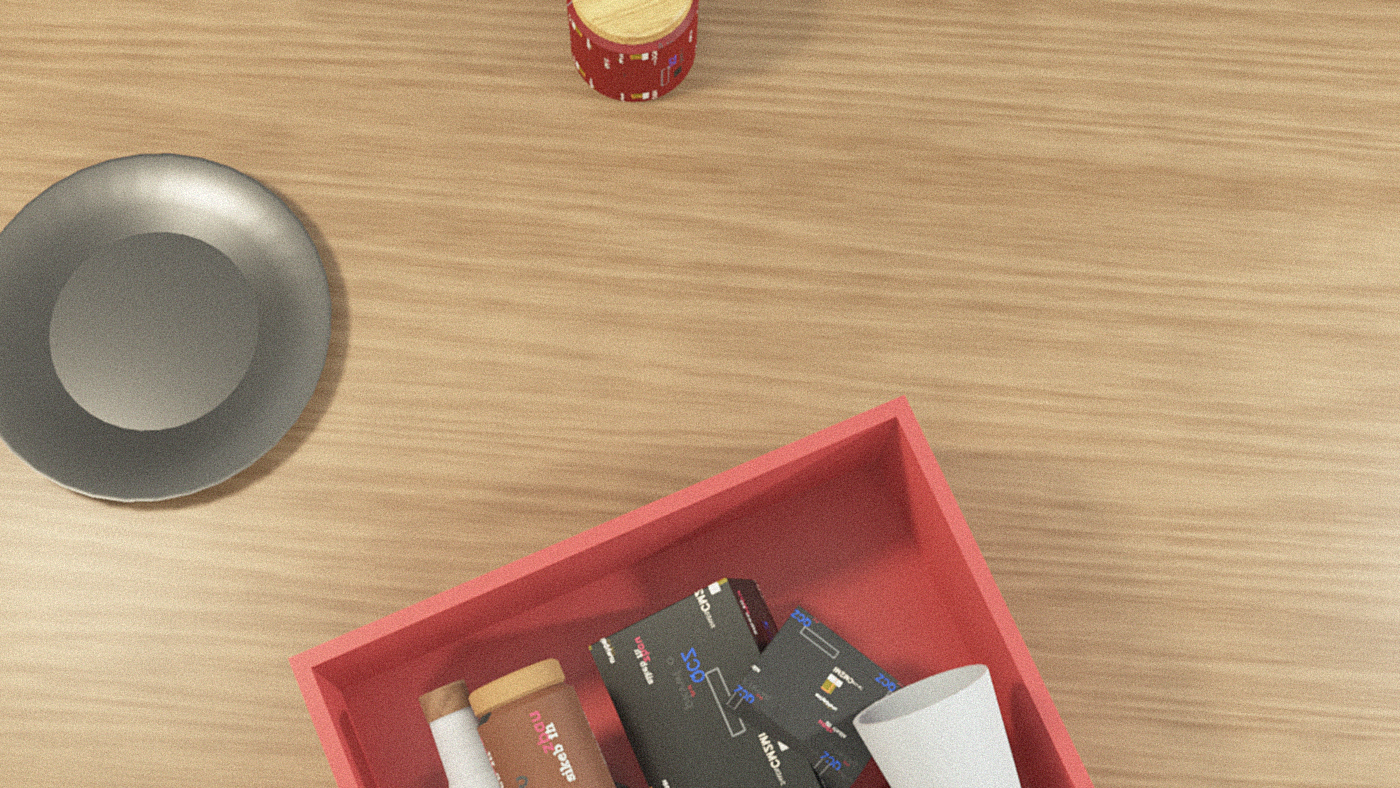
[INFO] depth reading for point (437, 25): 4.7 feet
[INFO] point (1003, 239) depth estimate: 4.6 feet
[INFO] the plate at (156, 326) camera distance: 4.5 feet
[INFO] d(the plate at (156, 326), the box at (813, 696)): 1.7 feet
[INFO] real distance point (1003, 239) to the jar at (538, 731): 1.6 feet
[INFO] depth at the jar at (538, 731): 3.8 feet
